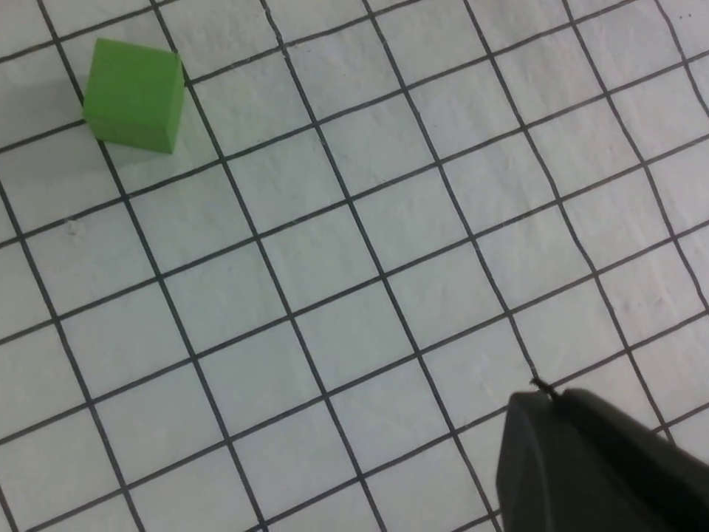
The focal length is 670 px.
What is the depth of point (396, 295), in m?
0.317
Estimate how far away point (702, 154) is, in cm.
34.9
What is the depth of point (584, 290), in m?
0.330
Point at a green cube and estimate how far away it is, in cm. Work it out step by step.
Location: (135, 96)
Edges: (124, 146), (143, 46)
Size in the image = sqrt((143 - 124)**2 + (146 - 46)**2) = 102 px
Physical size ~ 4.5 cm
Depth = focal length * physical size / size in the image = 670 * 4.5 / 102 = 29.6 cm
